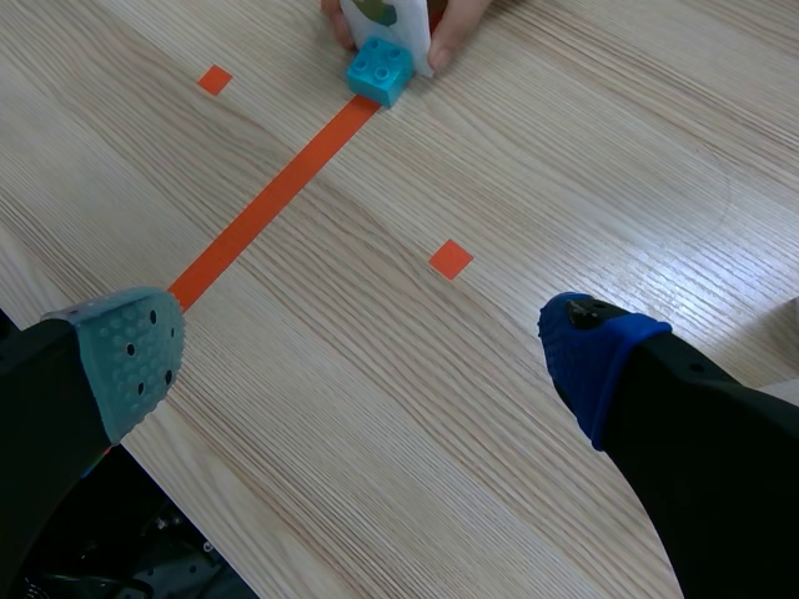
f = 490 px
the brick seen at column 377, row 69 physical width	1.5 inches.
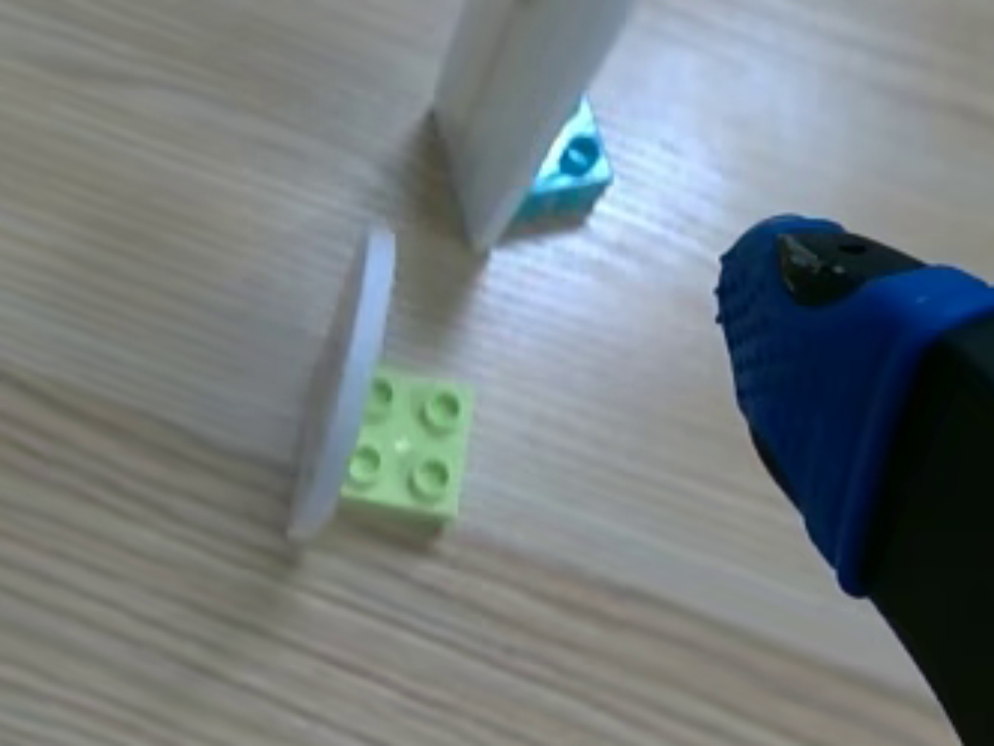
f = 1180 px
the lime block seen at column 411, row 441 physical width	1.1 inches.
